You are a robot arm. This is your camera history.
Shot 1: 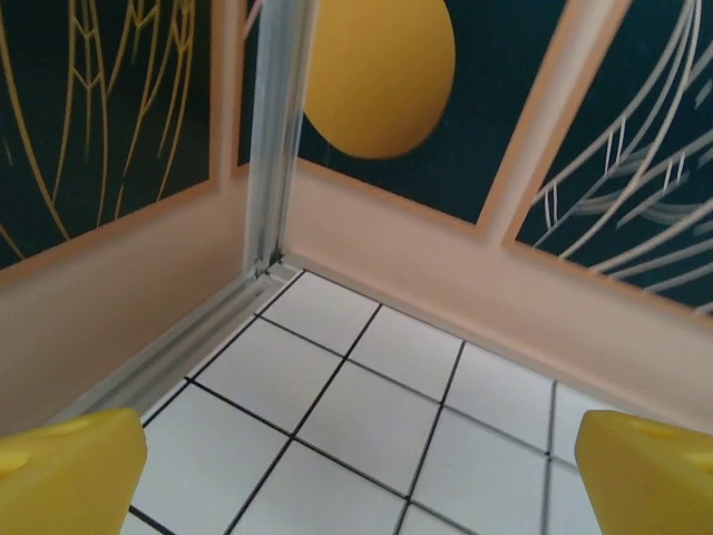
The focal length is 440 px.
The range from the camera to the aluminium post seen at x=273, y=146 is 47.2cm.
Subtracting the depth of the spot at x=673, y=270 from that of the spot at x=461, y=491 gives -6.0cm.
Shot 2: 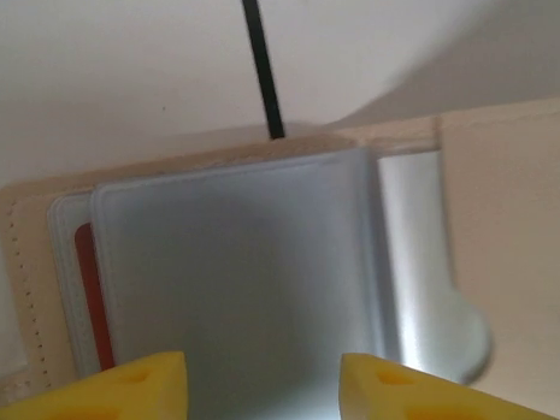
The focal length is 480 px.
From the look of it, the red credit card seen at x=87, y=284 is 9.7cm from the camera.
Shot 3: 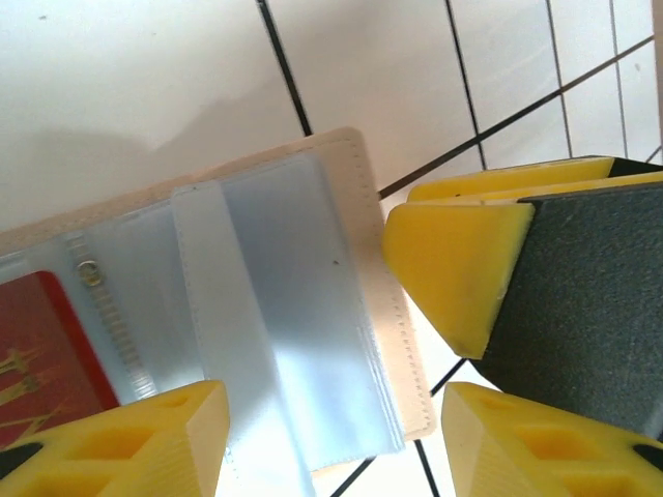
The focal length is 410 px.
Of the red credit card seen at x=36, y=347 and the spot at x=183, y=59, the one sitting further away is the spot at x=183, y=59.
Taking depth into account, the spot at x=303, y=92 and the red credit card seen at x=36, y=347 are 10.8cm apart.
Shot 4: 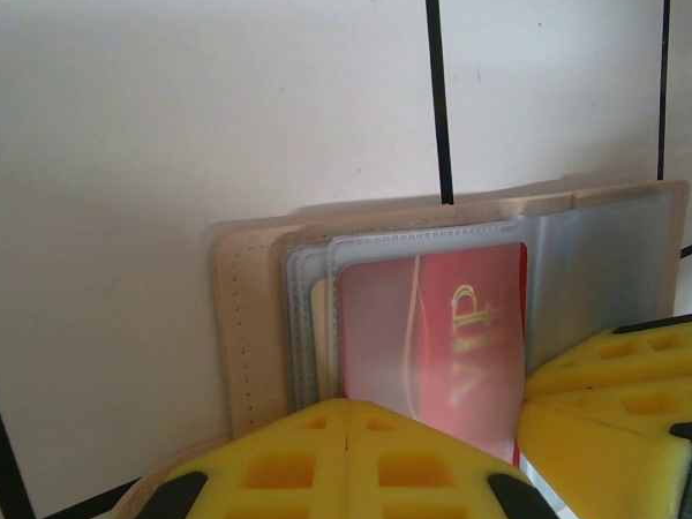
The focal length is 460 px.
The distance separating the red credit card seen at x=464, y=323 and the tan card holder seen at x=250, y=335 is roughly 5.0cm.
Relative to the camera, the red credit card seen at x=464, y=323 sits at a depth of 10.7cm.
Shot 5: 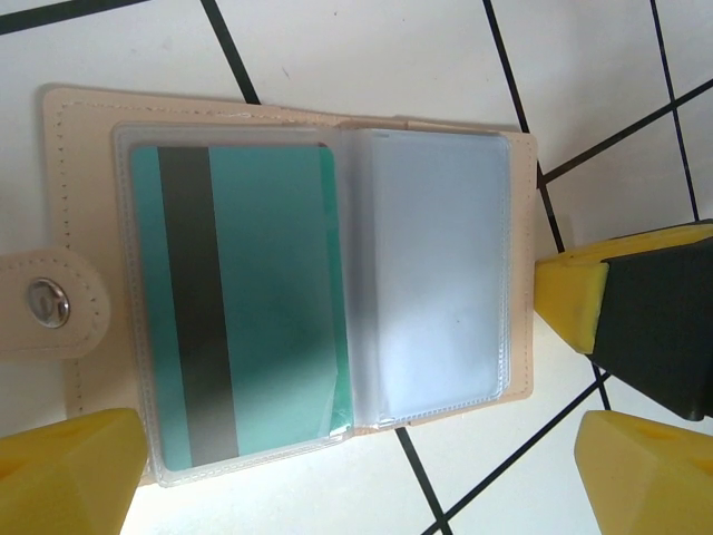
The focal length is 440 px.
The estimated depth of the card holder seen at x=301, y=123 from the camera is 13.4cm.
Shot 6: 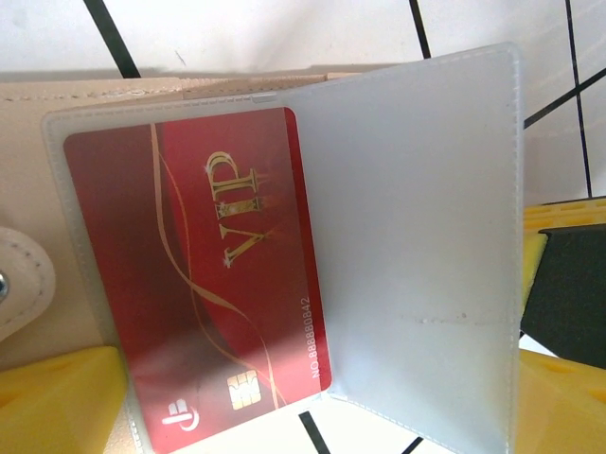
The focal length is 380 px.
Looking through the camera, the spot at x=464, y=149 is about 6.9cm away.
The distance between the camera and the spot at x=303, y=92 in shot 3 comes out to 14.2cm.
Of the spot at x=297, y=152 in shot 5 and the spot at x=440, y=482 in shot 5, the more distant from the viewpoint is the spot at x=440, y=482 in shot 5.
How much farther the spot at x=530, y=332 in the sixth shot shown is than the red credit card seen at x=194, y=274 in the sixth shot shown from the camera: 3.3cm.
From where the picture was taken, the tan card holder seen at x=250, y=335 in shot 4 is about 8.8cm away.
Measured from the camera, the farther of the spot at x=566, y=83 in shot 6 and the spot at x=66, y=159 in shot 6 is the spot at x=566, y=83 in shot 6.
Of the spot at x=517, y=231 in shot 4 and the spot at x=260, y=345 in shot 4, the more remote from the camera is the spot at x=517, y=231 in shot 4.
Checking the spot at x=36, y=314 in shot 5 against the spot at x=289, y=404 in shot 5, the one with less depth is the spot at x=36, y=314 in shot 5.
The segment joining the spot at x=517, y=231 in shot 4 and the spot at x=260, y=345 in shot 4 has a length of 7.0cm.
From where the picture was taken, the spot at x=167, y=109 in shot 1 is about 34.5cm away.
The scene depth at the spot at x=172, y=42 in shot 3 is 11.5cm.
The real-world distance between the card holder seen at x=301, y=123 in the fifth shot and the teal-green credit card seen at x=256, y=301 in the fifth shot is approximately 5.6cm.
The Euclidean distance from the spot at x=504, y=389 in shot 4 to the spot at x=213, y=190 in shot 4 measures 8.5cm.
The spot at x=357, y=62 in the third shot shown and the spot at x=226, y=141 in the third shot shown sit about 6.5cm from each other.
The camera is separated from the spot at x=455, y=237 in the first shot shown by 46.9cm.
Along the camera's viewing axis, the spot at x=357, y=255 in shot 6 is 9.8cm out.
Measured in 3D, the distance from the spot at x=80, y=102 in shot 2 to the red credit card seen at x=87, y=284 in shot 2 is 3.9cm.
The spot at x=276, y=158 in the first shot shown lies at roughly 48.2cm from the camera.
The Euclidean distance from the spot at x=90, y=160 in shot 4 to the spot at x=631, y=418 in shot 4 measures 11.5cm.
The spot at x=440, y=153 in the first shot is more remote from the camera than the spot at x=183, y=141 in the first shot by 6.3cm.
